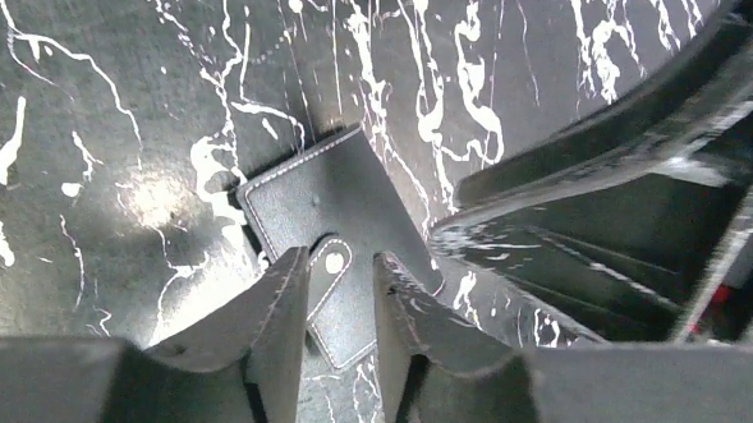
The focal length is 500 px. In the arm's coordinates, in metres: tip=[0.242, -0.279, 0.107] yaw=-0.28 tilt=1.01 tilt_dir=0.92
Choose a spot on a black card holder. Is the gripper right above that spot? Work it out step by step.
Black card holder: at (331, 197)
Where the gripper would land: (236, 243)
Offset right in the picture ~ 0.046 m
Offset up in the picture ~ 0.022 m
Picture right, in the arm's axes = (cos(yaw), sin(yaw)) = (cos(-0.28), sin(-0.28)) = (0.961, -0.276)
Picture up, in the arm's axes = (-sin(yaw), cos(yaw)) = (0.276, 0.961)
Move = offset right * picture right + offset up * picture up = 0.046 * (0.961, -0.276) + 0.022 * (0.276, 0.961) = (0.050, 0.008) m
Goal = tip + move = (0.242, -0.279) + (0.050, 0.008) = (0.292, -0.271) m
Length of the move = sqrt(0.050**2 + 0.008**2) = 0.051 m
Lined up (within 0.02 m)? 0.051 >= 0.02, so no
